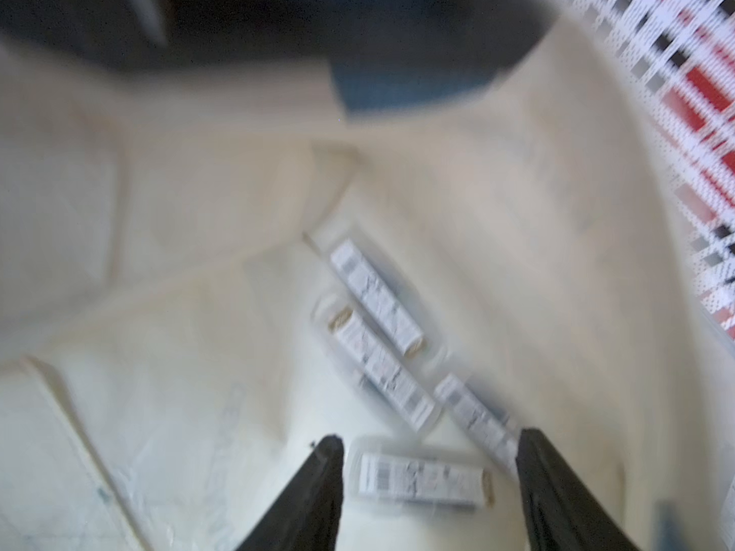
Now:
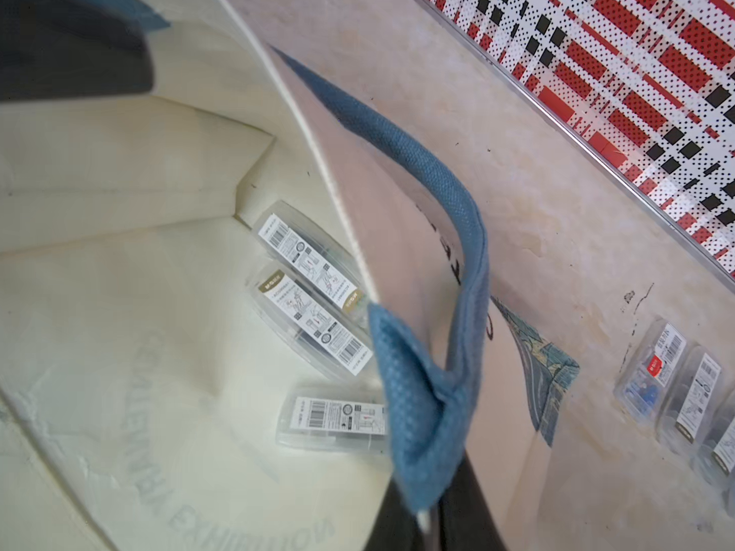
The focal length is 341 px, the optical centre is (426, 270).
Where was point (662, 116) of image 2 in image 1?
[714, 210]
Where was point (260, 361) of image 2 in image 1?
[313, 404]
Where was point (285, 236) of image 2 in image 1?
[357, 268]
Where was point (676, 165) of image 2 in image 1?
[720, 259]
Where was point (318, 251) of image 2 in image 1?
[388, 290]
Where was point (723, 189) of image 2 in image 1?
out of view
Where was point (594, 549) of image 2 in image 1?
out of view
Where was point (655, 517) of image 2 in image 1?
out of view
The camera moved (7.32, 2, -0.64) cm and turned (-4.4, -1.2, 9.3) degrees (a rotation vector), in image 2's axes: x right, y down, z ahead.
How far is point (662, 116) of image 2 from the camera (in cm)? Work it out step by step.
Match in image 1: (714, 210)
Lens distortion: small, but non-square pixels can throw off triangulation
Depth by eye ≈ 49.0 cm
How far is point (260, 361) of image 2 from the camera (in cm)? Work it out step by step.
Match in image 1: (313, 404)
Lens distortion: small, but non-square pixels can throw off triangulation
Depth by eye ≈ 29.5 cm
